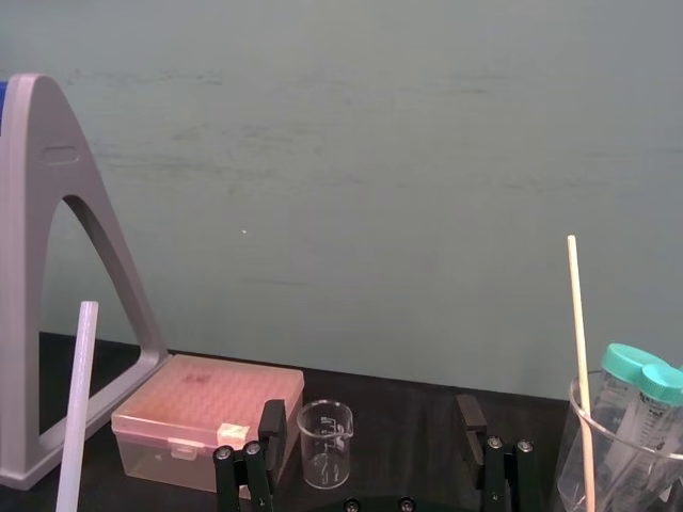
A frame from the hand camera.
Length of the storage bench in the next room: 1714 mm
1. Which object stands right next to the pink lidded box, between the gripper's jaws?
A small glass beaker.
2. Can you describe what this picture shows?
A robot gripper faces a dark tabletop holding a pink lidded box, a small glass beaker, a larger clear container with capped tubes and a thin stick, and a pale stand, all in front of a grey wall.
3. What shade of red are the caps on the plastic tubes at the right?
They're teal, not red.
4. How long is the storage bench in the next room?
The storage bench in the next room is 1714 mm long.
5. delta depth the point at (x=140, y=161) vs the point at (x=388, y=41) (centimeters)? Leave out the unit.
12.6
